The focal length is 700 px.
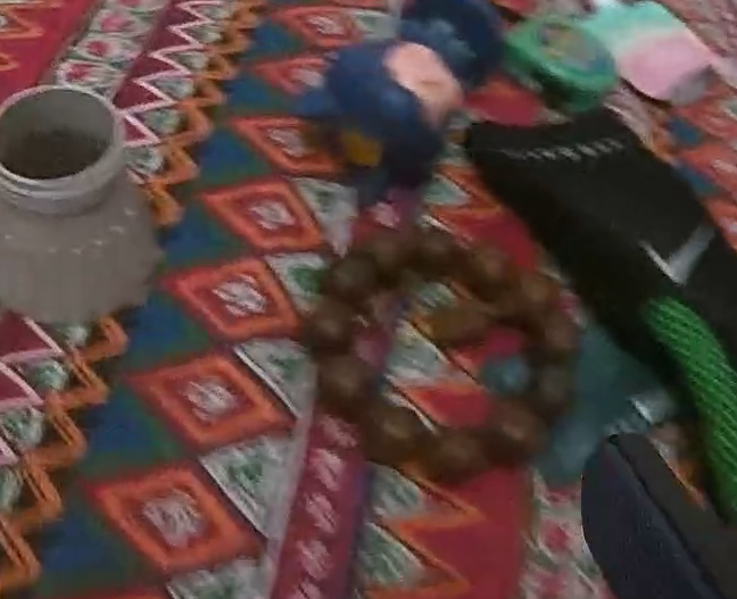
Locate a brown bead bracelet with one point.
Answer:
(437, 348)

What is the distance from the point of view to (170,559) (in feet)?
0.568

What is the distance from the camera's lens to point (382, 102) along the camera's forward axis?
24.6cm

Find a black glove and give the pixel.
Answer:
(682, 275)

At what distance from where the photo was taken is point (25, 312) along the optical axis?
0.198 m

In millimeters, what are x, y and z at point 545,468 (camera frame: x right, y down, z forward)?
(55, 53, 215)

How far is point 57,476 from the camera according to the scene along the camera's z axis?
6.95 inches

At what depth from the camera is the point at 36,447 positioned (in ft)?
0.588

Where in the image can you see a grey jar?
(66, 207)

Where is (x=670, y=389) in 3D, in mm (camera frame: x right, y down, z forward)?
(107, 34, 239)

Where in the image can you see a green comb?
[715,400]

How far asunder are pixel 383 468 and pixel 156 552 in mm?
67

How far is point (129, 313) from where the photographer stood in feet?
0.686

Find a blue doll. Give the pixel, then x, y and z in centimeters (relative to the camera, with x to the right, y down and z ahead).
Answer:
(405, 106), at (1.4, -6.7, 24.6)

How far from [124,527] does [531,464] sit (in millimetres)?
119

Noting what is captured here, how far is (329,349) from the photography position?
0.216 m

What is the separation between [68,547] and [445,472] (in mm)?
105

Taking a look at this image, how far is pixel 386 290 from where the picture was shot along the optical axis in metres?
0.238
